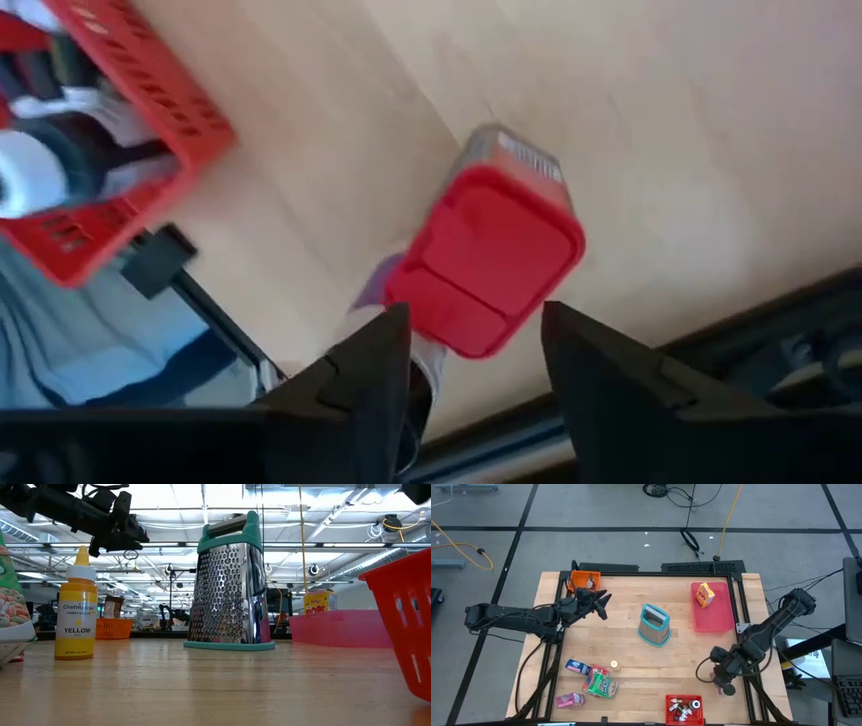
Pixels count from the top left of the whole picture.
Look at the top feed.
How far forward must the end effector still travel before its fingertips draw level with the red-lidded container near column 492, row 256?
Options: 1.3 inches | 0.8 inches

1.3 inches

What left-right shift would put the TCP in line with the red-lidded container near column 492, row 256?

right 0.3 inches

